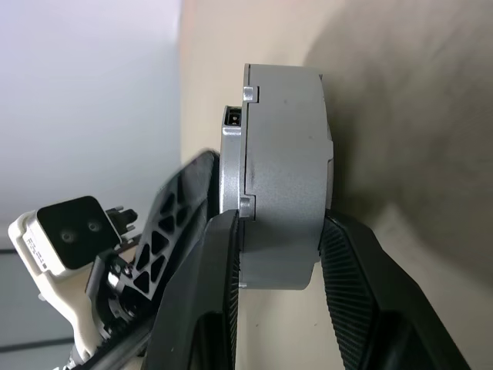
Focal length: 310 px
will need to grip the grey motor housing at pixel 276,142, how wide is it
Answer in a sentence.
To grasp the grey motor housing at pixel 276,142, the gripper must open about 34 millimeters.
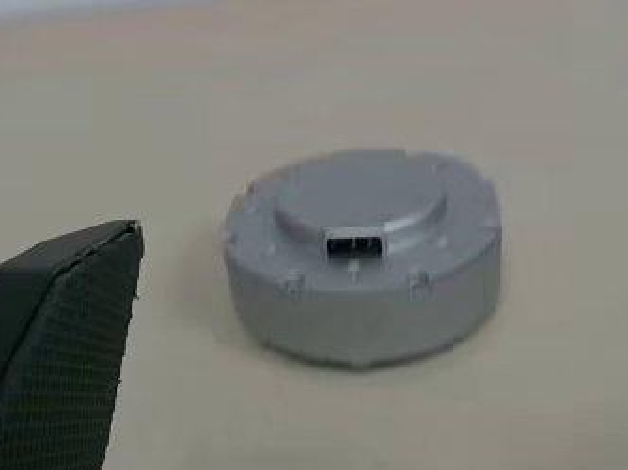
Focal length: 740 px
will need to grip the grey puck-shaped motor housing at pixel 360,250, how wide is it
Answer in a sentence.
To grasp the grey puck-shaped motor housing at pixel 360,250, the gripper must open about 77 millimeters.
